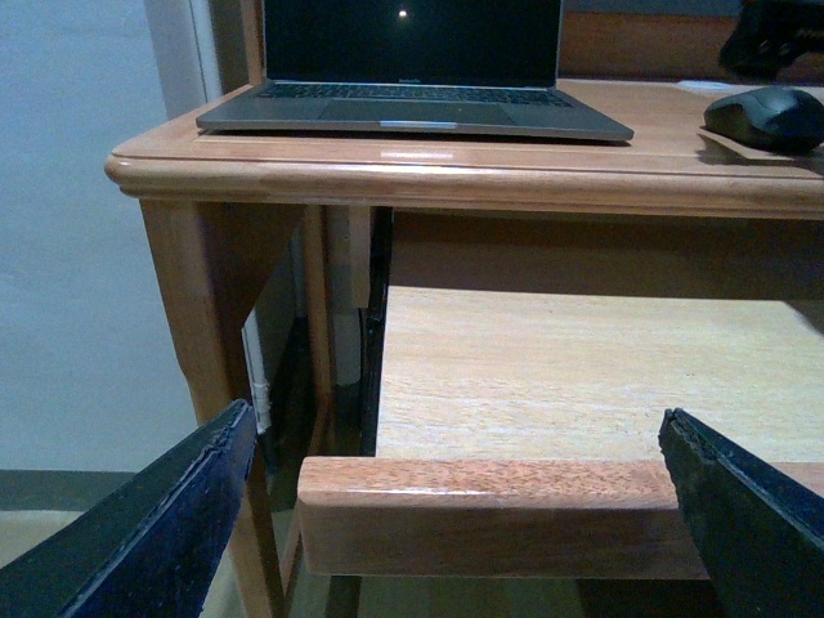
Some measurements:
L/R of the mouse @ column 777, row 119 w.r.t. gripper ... right
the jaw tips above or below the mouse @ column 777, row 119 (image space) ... below
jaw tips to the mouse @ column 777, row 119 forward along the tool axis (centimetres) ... 29
